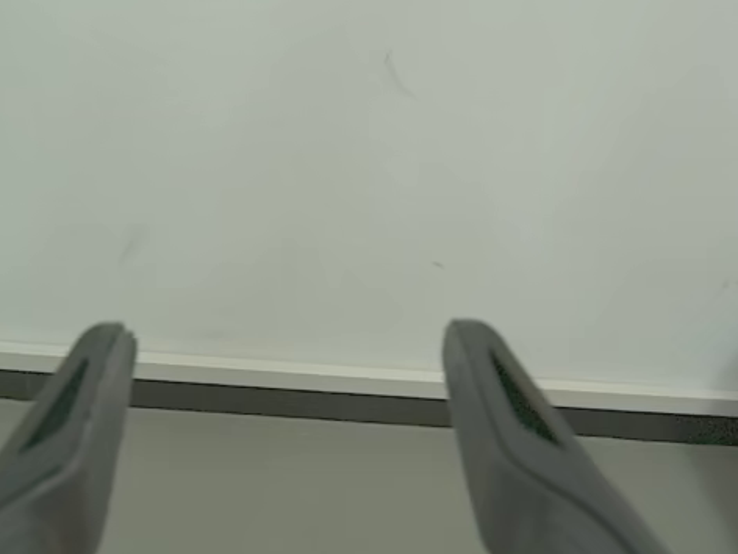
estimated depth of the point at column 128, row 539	63.4 cm
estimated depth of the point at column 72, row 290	68.2 cm
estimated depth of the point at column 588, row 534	7.4 cm
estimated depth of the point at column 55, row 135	59.7 cm
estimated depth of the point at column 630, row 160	67.0 cm
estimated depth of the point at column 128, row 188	63.0 cm
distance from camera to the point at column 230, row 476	71.4 cm
